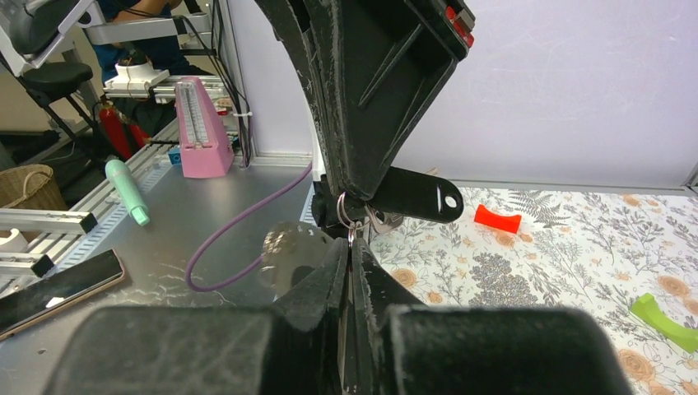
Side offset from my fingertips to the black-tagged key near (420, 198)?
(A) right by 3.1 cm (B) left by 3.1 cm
(A)
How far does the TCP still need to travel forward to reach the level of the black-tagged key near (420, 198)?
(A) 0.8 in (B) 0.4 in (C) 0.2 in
(A)
